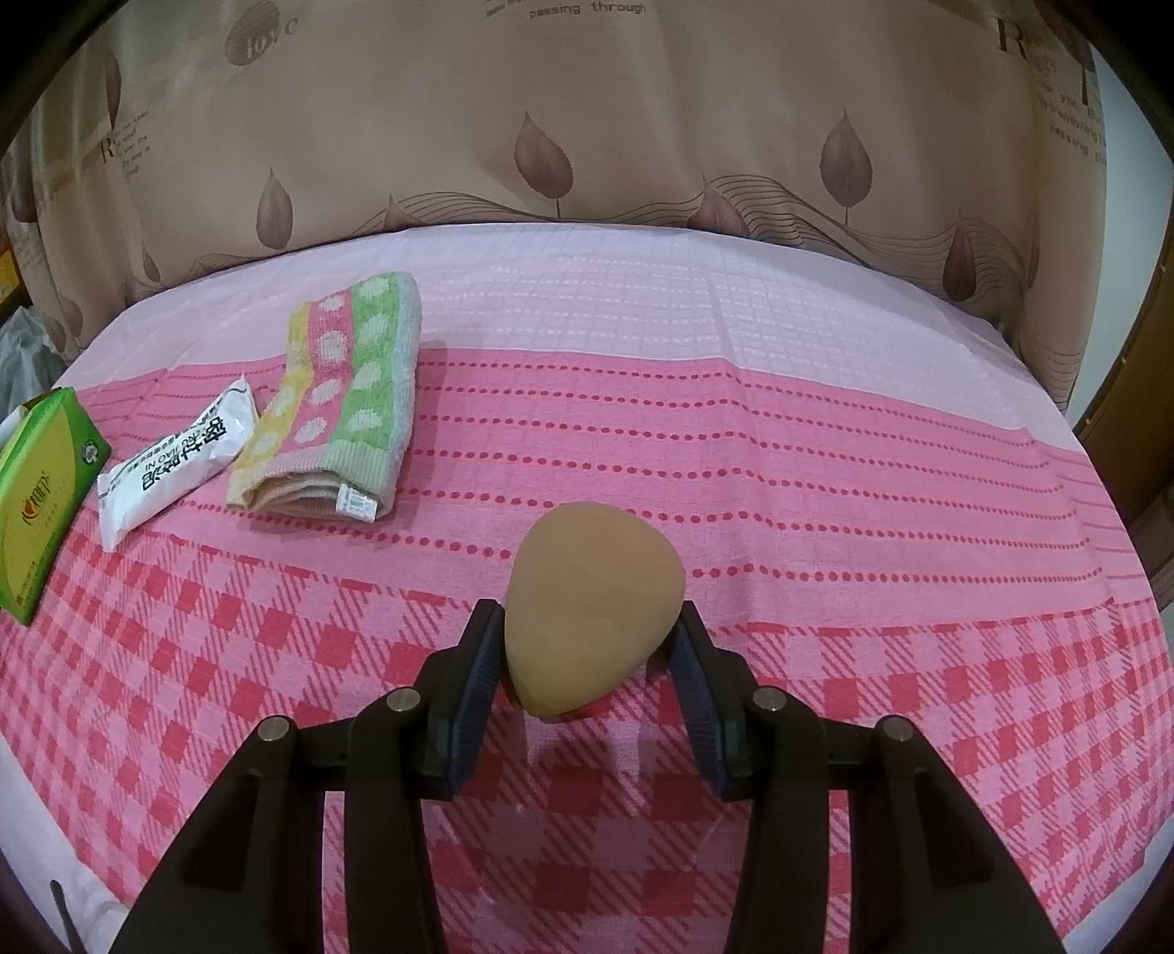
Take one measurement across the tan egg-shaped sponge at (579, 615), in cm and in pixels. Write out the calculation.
Actual span ≈ 5.1 cm
Edge pixels: (525, 710), (636, 517)
Span in the image = √((636 − 525)² + (710 − 517)²) = 223 px
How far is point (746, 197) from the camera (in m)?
0.299
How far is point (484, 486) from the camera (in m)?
0.155
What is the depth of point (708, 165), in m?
0.277
